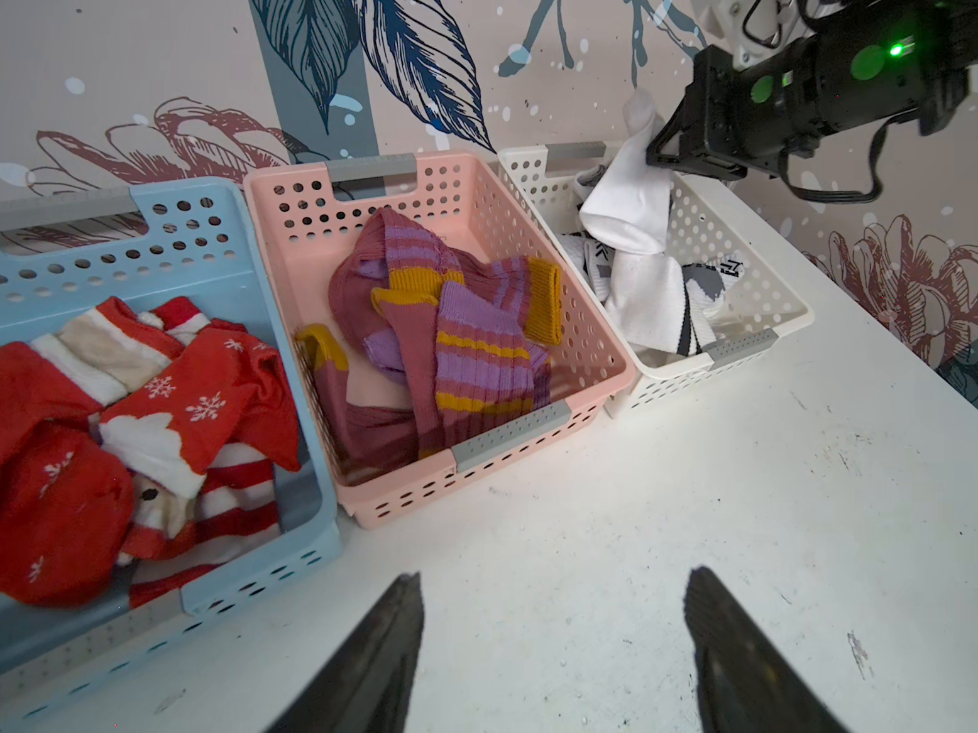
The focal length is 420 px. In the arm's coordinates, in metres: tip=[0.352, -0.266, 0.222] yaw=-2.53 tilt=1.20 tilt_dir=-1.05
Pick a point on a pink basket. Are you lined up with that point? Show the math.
Pink basket: at (307, 226)
Where the gripper would land, going straight down: (475, 685)
Offset right in the image ≈ -0.194 m
Offset up in the image ≈ 0.318 m
Image right, in the arm's axes = (cos(yaw), sin(yaw)) = (cos(-2.53), sin(-2.53)) = (-0.819, -0.574)
Image up, in the arm's axes = (-sin(yaw), cos(yaw)) = (0.574, -0.819)
Move = offset right × image right + offset up × image up = -0.194 × (-0.819, -0.574) + 0.318 × (0.574, -0.819) = (0.341, -0.149) m
New position = tip + move = (0.352, -0.266) + (0.341, -0.149) = (0.693, -0.415) m
Distance to move = √(0.341² + (-0.149)²) = 0.372 m
Lined up (within 0.02 m)? 0.372 ≥ 0.02, so no
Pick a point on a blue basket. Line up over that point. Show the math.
Blue basket: at (88, 637)
Where the gripper would land, going straight down: (475, 685)
Offset right in the image ≈ -0.157 m
Offset up in the image ≈ 0.005 m
Image right, in the arm's axes = (cos(yaw), sin(yaw)) = (cos(-2.53), sin(-2.53)) = (-0.819, -0.574)
Image up, in the arm's axes = (-sin(yaw), cos(yaw)) = (0.574, -0.819)
Move = offset right × image right + offset up × image up = -0.157 × (-0.819, -0.574) + 0.005 × (0.574, -0.819) = (0.131, 0.086) m
New position = tip + move = (0.352, -0.266) + (0.131, 0.086) = (0.483, -0.180) m
Distance to move = √(0.131² + 0.086²) = 0.157 m
Lined up before the move (within 0.02 m)? 0.157 ≥ 0.02, so no
